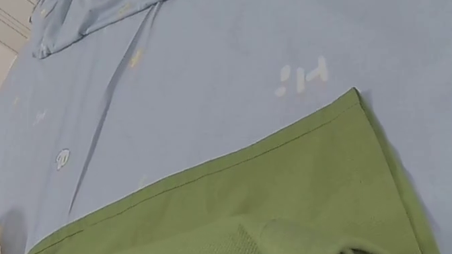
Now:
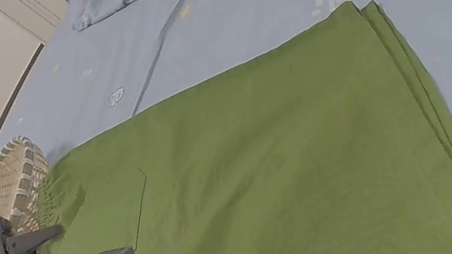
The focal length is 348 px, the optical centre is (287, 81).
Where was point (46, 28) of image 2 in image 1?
[20, 42]
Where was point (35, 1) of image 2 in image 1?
[7, 15]
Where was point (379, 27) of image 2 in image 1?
[362, 135]
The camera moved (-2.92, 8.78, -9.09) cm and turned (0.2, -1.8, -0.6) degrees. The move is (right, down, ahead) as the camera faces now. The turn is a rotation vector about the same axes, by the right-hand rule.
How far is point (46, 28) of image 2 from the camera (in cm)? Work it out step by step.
Match in image 1: (20, 42)
Lens distortion: too large to triangulate
Depth ≈ 198.2 cm
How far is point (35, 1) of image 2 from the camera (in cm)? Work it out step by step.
Match in image 1: (7, 15)
Lens distortion: too large to triangulate
Depth ≈ 175.1 cm
